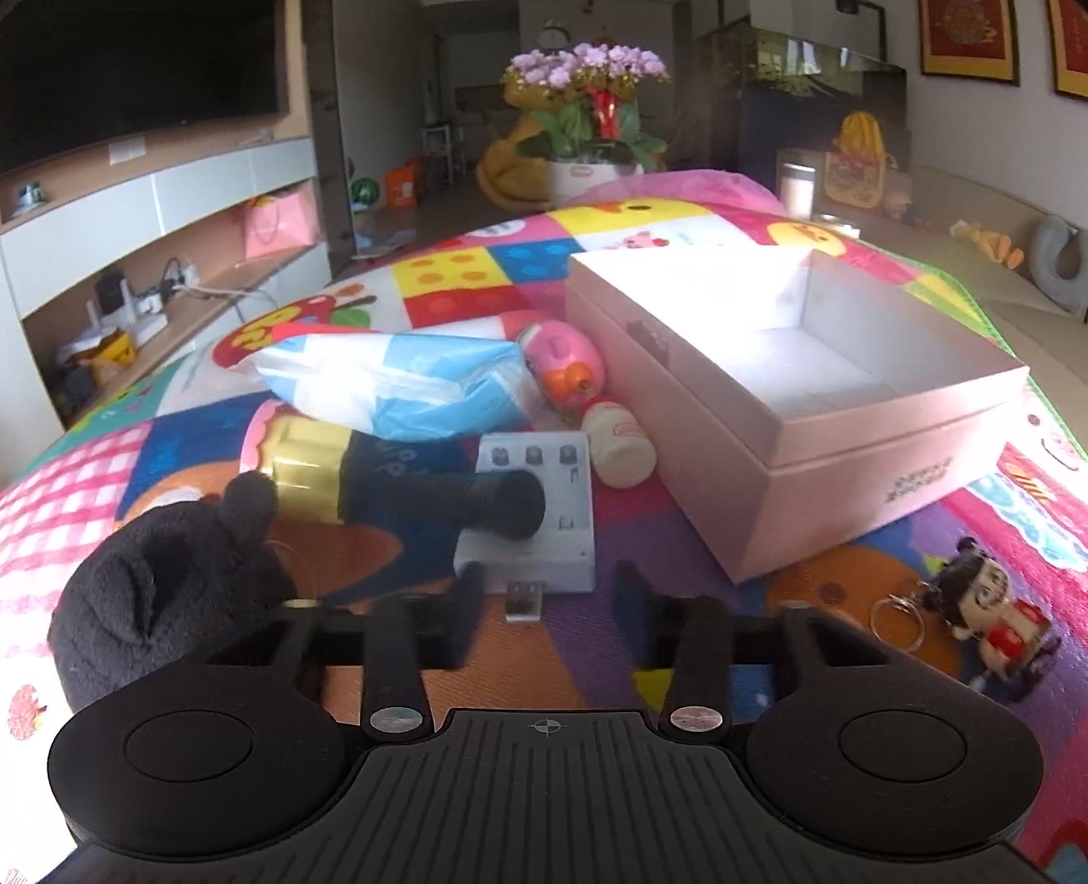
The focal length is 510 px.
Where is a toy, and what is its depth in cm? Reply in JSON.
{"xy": [564, 360], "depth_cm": 23.7}
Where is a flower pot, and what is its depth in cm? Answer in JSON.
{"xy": [568, 179], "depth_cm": 113.1}
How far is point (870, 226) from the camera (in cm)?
133.0
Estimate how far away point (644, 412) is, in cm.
22.0
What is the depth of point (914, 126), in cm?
161.9
